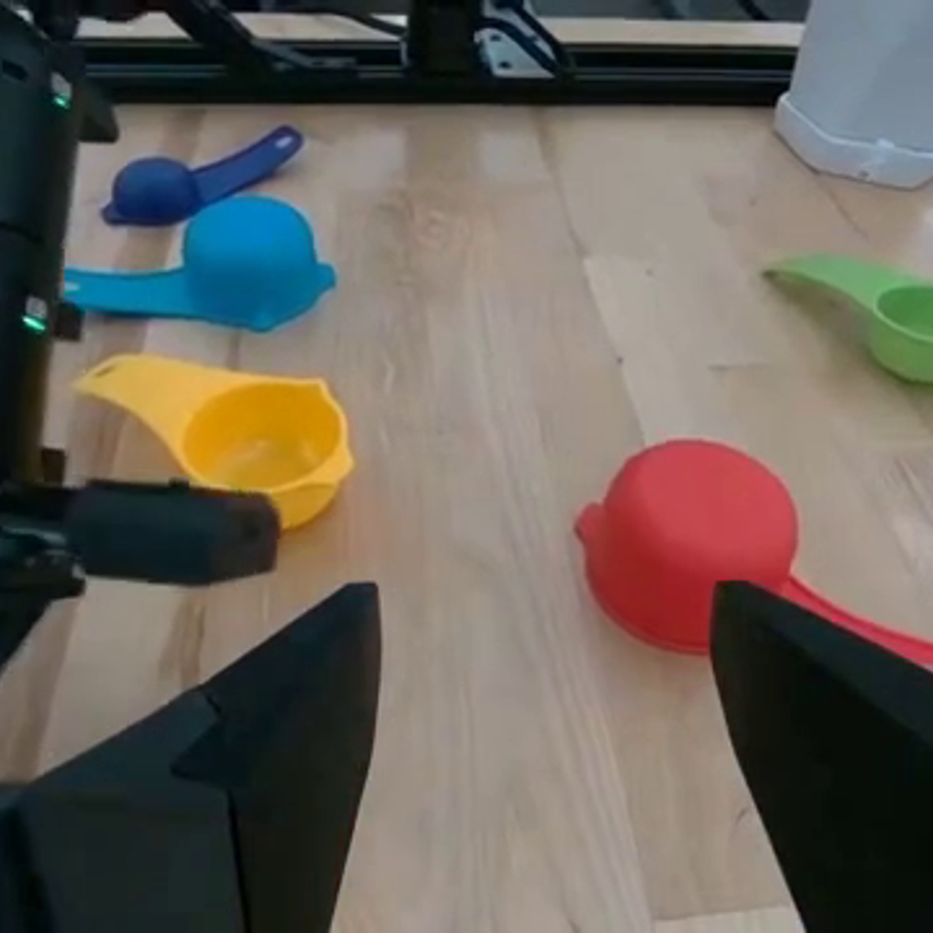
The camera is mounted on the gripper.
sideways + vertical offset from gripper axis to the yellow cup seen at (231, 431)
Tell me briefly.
Move the gripper 11 centimeters left and 5 centimeters down.
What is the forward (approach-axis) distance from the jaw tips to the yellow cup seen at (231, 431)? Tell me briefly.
Roughly 23 centimeters ahead of the tips.
